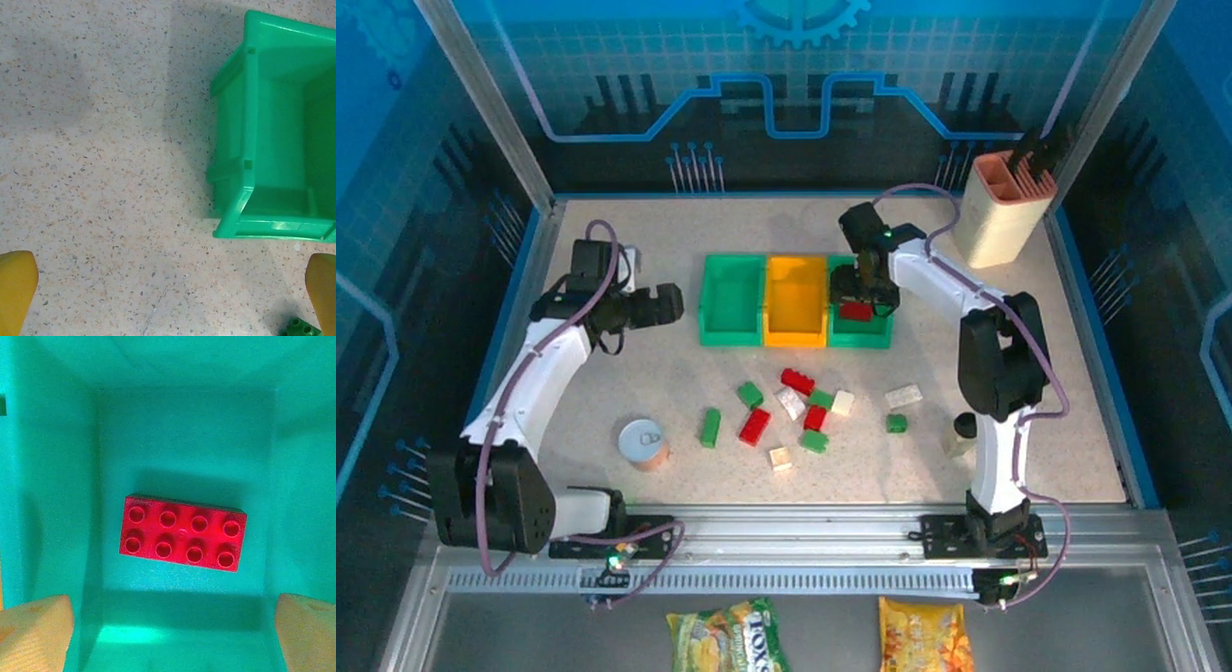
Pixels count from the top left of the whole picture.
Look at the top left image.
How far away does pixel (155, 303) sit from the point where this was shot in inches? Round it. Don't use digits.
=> Nine inches
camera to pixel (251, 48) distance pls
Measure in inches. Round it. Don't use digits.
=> Eight inches
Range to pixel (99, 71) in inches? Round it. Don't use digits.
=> Ten inches
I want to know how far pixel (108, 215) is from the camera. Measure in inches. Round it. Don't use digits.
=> Ten inches
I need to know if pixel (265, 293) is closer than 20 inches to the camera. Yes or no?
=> Yes
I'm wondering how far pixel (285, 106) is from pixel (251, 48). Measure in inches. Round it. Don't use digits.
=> Four inches
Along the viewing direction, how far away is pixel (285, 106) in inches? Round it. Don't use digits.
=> Twelve inches
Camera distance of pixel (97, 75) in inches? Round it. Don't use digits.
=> Ten inches
